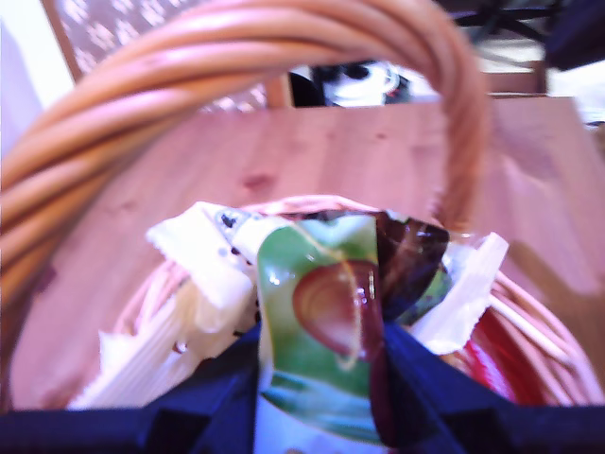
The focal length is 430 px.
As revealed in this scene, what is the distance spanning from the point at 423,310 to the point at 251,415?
0.196ft

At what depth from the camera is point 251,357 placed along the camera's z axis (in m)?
0.102

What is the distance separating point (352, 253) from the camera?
10.7 centimetres

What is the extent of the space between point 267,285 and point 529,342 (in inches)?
4.84

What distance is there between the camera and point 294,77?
65.9cm

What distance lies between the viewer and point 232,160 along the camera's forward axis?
51.0 cm

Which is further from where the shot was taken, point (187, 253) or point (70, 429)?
point (187, 253)

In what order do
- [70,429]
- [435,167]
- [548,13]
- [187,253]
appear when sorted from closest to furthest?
[70,429]
[187,253]
[435,167]
[548,13]

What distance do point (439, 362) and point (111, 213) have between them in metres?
0.454

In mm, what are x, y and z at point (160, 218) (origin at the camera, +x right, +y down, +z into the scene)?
(-157, -15, 453)

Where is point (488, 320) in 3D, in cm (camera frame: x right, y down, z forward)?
(7.8, 3.8, 18.7)

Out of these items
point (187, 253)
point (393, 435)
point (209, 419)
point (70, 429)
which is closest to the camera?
point (70, 429)

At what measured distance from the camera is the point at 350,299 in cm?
10.2

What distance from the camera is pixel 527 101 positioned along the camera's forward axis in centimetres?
50.7

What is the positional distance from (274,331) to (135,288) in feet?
1.055

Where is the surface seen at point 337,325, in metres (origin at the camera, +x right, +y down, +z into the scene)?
(0.007, 0.022, 0.100)

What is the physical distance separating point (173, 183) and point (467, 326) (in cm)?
42.5

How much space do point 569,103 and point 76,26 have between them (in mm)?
630

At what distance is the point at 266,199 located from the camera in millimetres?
449

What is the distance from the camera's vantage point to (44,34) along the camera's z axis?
0.604 m

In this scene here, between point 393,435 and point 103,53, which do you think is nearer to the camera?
point 393,435

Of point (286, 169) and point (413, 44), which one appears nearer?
point (413, 44)

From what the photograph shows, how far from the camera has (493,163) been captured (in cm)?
43.4
